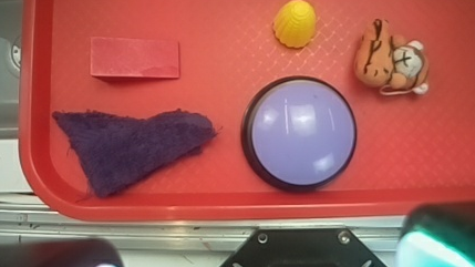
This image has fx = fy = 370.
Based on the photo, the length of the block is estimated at 0.06 m.
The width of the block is 0.03 m.
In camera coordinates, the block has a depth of 0.27 m.
